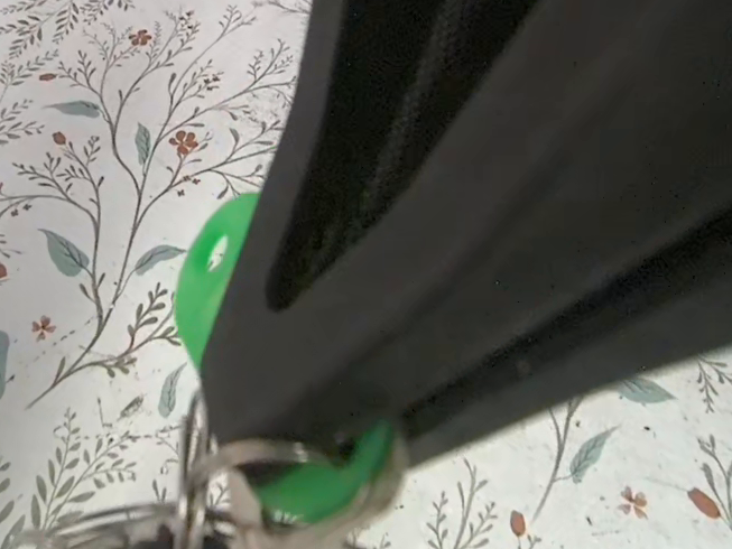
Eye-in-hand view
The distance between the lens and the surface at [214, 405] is 8.5 cm.
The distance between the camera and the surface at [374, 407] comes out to 7.3 cm.
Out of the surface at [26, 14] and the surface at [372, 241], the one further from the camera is the surface at [26, 14].
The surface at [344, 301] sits 7.1 cm from the camera.
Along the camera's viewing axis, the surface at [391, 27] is 8.4 cm out.
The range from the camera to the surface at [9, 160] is 36.4 cm.
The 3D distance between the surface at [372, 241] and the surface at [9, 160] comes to 35.4 cm.
